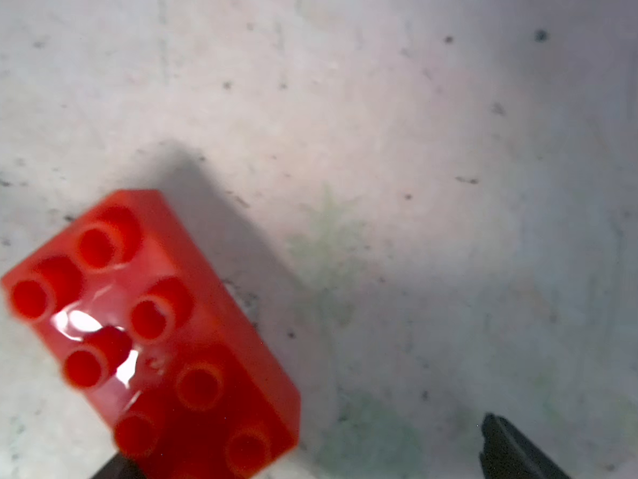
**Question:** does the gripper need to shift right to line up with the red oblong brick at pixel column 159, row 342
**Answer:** no

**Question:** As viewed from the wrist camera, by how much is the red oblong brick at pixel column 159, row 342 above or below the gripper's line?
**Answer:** 3.6 cm up

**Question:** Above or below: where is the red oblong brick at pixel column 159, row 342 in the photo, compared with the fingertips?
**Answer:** above

